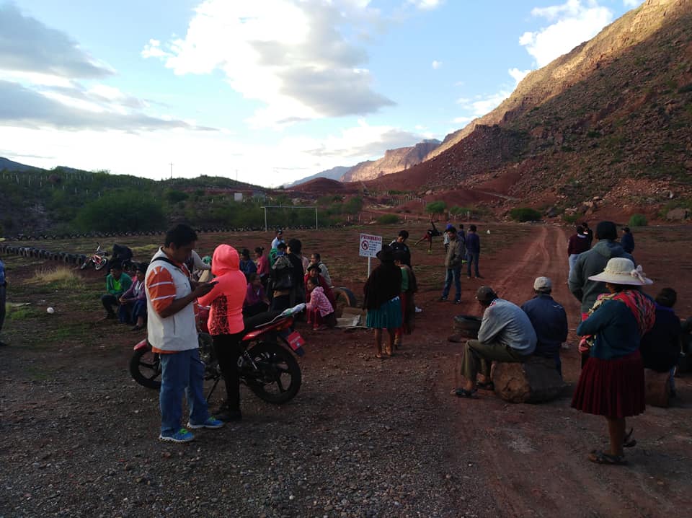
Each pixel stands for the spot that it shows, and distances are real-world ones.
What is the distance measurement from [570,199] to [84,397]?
51038 millimetres

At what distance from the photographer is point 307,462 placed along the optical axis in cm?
389

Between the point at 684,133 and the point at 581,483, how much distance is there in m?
59.5

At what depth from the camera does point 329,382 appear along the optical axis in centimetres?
589

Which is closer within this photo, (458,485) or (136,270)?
(458,485)

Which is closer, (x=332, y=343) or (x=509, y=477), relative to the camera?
(x=509, y=477)

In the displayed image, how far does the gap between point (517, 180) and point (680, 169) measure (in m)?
22.1

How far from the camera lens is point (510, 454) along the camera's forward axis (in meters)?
4.03

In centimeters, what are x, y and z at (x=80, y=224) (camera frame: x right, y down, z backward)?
(-2169, -285, -3938)

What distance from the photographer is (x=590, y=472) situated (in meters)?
3.73

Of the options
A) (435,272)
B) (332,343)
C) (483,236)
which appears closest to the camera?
(332,343)

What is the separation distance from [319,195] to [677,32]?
57593 millimetres

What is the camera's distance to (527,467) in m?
3.80

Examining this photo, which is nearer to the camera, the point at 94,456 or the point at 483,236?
the point at 94,456

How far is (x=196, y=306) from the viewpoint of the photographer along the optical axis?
7031 millimetres

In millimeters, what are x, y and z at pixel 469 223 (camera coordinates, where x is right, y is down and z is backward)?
(11150, -3218, -43500)

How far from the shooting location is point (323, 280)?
8.86 m

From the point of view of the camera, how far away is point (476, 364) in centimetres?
542

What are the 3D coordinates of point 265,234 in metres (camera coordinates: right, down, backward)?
(-5.56, -1.72, -33.34)

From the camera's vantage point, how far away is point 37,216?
4544cm

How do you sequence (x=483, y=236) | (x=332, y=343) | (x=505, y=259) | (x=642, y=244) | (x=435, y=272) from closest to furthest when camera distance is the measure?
1. (x=332, y=343)
2. (x=435, y=272)
3. (x=505, y=259)
4. (x=642, y=244)
5. (x=483, y=236)

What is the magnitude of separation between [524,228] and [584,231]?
2706 centimetres

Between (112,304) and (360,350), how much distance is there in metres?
5.40
